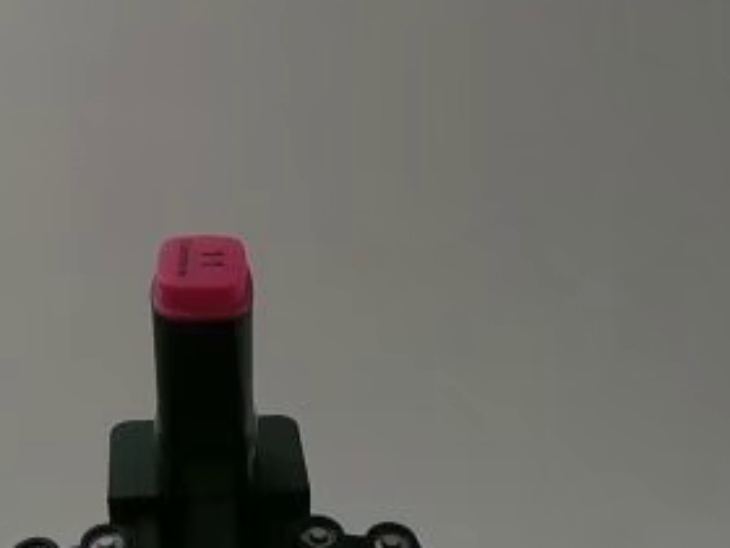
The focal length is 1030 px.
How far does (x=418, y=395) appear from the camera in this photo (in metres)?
0.44

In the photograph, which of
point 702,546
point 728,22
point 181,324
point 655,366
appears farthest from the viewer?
point 702,546

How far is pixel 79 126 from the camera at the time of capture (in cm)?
42.3

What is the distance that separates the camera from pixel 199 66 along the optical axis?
0.39 metres

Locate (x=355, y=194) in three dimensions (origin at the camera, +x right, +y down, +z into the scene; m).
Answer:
(-0.004, -0.031, 0.402)

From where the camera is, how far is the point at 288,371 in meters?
0.46

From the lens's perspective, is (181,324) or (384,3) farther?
(384,3)

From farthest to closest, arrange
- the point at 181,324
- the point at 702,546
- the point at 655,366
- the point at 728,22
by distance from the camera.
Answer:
the point at 702,546, the point at 655,366, the point at 728,22, the point at 181,324

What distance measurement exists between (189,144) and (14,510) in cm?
27.1

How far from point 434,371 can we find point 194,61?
0.16 m

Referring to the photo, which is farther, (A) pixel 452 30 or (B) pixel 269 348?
(B) pixel 269 348

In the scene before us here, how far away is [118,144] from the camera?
1.385 feet

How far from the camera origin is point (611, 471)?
43.4 centimetres

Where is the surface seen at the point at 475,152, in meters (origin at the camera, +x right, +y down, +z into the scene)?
(0.039, -0.044, 0.378)

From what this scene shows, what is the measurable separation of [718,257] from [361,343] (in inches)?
5.52

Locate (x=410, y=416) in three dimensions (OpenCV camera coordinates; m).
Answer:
(0.017, 0.058, 0.450)

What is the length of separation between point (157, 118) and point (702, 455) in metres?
0.24

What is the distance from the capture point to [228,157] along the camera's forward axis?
0.41m

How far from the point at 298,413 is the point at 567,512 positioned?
0.382ft

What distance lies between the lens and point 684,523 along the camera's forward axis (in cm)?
43.7

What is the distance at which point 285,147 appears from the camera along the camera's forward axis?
0.40 metres

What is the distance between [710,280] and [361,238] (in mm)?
123
